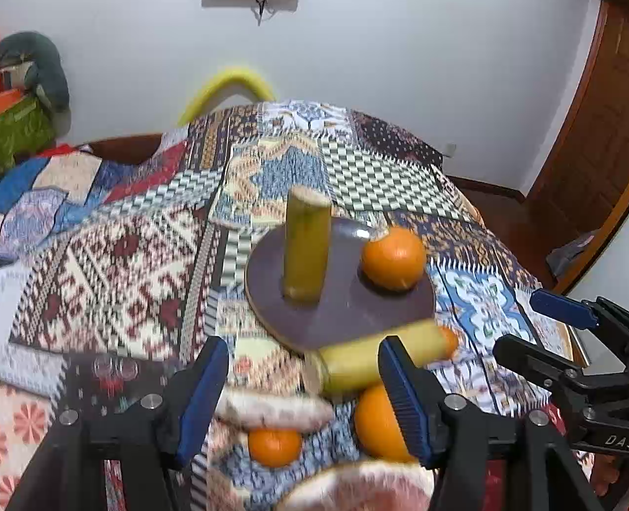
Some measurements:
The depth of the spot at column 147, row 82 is 42.7 inches.
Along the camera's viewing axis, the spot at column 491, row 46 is 45.4 inches out.
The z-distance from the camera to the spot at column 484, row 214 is 67.3 inches.
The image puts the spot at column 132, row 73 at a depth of 40.4 inches.
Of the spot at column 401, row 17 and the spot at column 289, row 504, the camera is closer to the spot at column 289, row 504.
